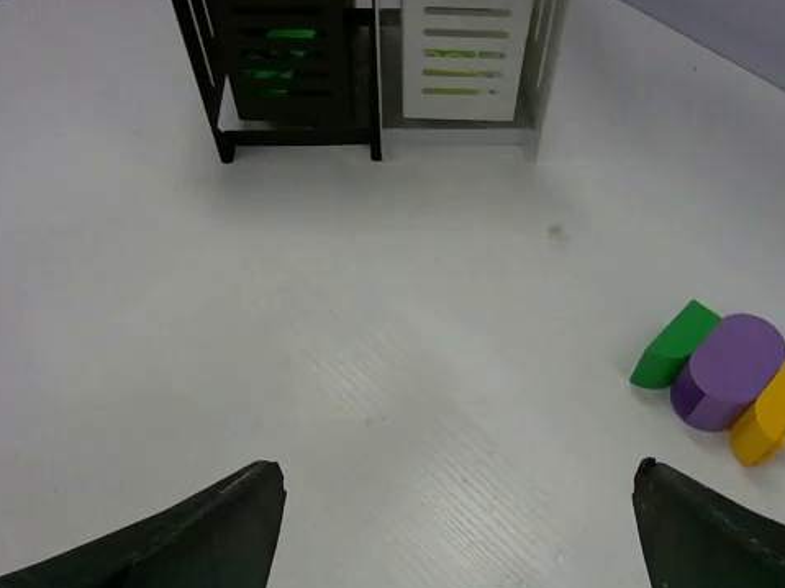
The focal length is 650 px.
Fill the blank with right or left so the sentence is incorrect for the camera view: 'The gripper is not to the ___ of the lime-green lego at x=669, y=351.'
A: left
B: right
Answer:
A
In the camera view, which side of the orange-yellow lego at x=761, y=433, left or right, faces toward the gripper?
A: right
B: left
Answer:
B
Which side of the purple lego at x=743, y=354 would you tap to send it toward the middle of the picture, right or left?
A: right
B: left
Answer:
A
